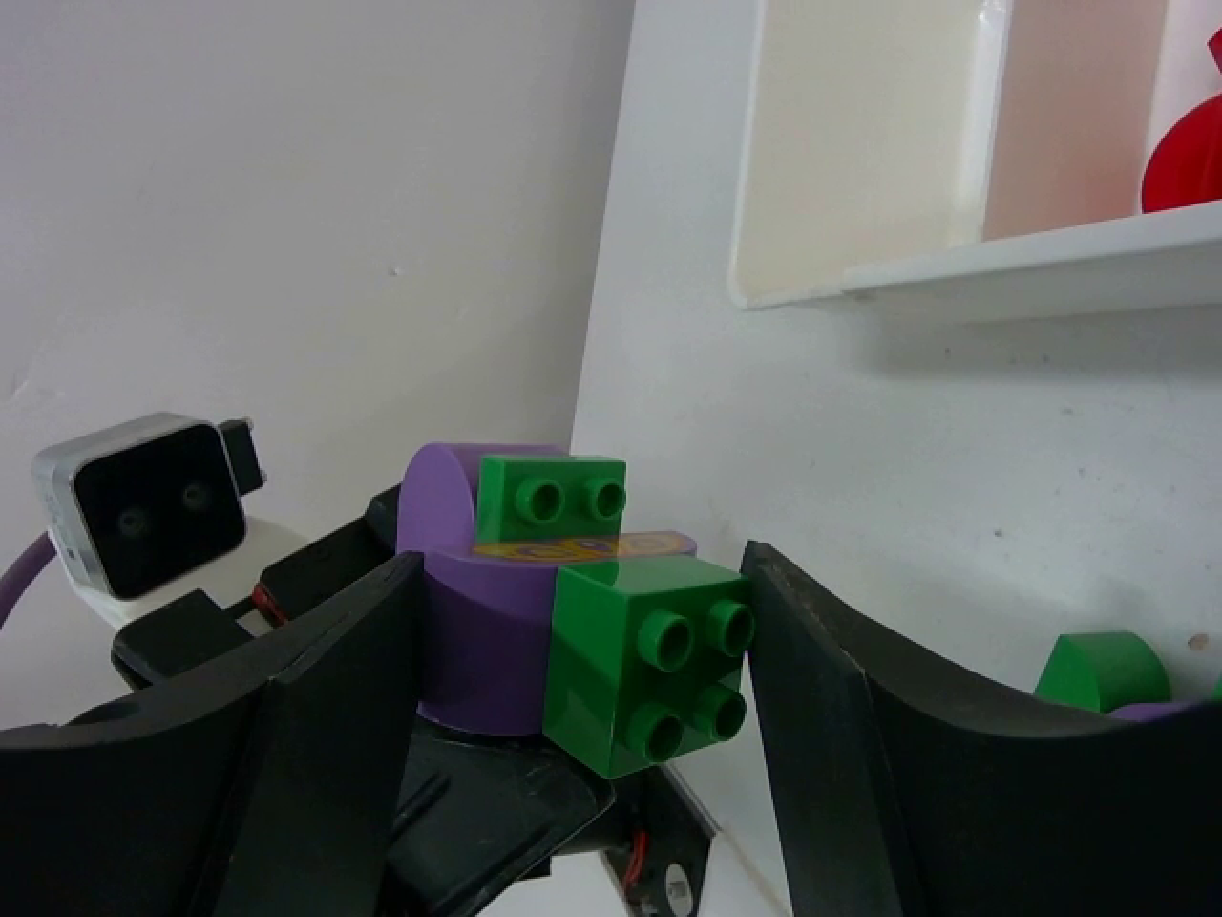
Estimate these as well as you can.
Prompt: If this scene were split into depth-ordered layers for compositing, would the layer for the green lego at pixel (x=1100, y=673) sit above the layer for the green brick at pixel (x=652, y=631)?
[A] yes
[B] no
Response: B

Prompt: Suppose the green lego at pixel (x=1100, y=673) leans over sideways onto the green brick at pixel (x=652, y=631). Which side of the green lego at pixel (x=1100, y=673) should be propped, left or right, camera's view?
[A] left
[B] right
Response: A

Prompt: Which side border of the image, left or right, has less space between it and the green lego at pixel (x=1100, y=673)?
[A] left
[B] right
Response: B

